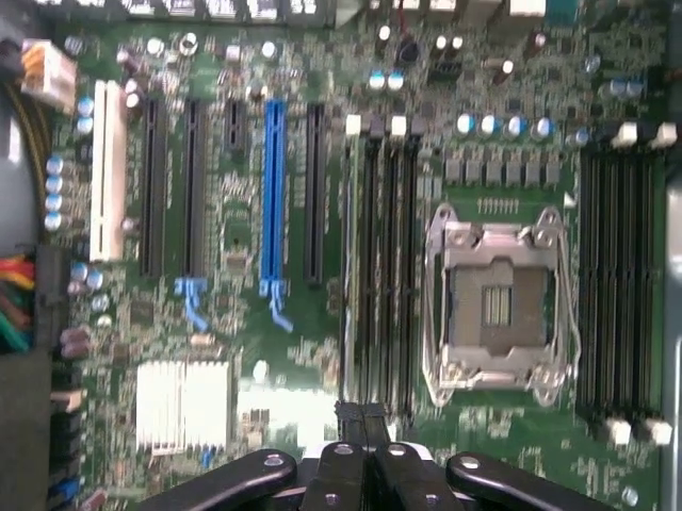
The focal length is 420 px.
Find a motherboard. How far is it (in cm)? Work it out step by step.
Position in the image: (396, 208)
Endpoints: (71, 255), (662, 255)
Size in the image = 662 - 71 = 591 px
True size ≈ 30.7 cm
Distance from the camera = focal length × true size / size in the image = 420 × 30.7 / 591 = 21.8 cm
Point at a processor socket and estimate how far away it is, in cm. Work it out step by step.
Position in the image: (496, 277)
Endpoints: (500, 224), (500, 389)
Size in the image = 389 - 224 = 165 px
True size ≈ 8.5 cm
Distance from the camera = focal length × true size / size in the image = 420 × 8.5 / 165 = 21.6 cm
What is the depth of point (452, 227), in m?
0.214
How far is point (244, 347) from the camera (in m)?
0.215
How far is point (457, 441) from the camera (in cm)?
21.8
